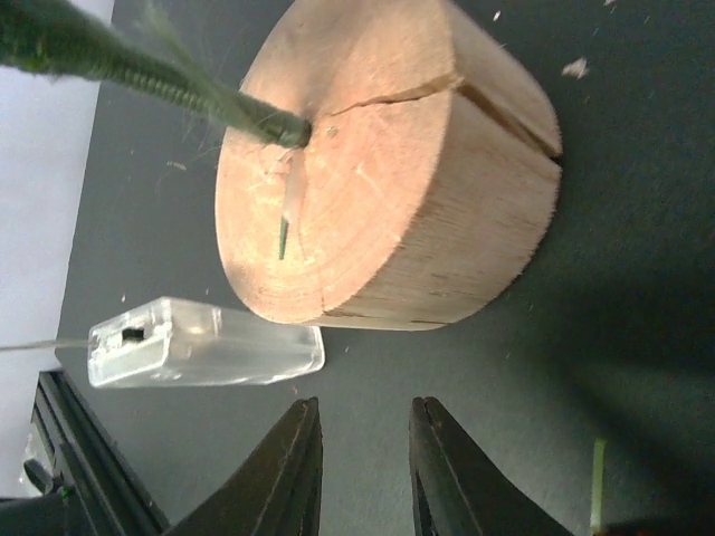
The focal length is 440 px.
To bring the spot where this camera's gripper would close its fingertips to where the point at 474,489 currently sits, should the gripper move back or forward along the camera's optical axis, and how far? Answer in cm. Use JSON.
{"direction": "back", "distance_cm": 3.8}

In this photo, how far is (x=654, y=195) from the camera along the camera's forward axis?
0.097 meters

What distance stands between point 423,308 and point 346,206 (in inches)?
1.37

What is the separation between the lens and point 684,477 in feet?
0.285

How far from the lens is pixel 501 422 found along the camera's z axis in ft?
0.381

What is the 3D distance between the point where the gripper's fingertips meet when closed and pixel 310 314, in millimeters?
27

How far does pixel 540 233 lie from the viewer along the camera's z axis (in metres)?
0.112

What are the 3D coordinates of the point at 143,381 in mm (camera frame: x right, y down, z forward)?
(-59, 32, 123)

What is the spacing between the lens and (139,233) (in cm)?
36.1

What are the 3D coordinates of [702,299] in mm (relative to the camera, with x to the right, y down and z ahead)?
(71, 6, 88)

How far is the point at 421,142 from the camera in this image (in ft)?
0.274

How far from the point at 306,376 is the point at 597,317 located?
112 mm

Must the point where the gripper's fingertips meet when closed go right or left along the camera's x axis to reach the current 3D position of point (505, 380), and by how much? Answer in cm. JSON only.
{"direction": "right", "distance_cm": 3.8}

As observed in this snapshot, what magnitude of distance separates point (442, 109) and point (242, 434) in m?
0.181

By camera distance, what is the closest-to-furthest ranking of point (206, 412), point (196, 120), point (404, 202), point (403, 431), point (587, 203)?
point (404, 202)
point (587, 203)
point (403, 431)
point (206, 412)
point (196, 120)

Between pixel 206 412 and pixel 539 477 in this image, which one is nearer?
pixel 539 477

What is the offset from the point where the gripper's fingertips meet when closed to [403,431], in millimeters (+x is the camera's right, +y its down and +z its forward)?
(13, 18, 44)

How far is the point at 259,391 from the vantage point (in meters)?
0.202

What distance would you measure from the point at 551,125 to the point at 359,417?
110 millimetres

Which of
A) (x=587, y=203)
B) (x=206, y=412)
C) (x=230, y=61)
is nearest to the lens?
(x=587, y=203)

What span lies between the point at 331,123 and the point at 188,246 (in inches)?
8.10

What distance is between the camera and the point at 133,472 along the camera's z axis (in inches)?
12.20

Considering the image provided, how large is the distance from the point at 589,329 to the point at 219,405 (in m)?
0.186

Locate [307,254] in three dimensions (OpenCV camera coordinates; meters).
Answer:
(-0.011, -0.004, 0.105)

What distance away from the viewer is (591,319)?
10.3 cm

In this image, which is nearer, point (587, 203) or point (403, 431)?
point (587, 203)

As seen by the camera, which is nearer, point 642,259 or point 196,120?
point 642,259
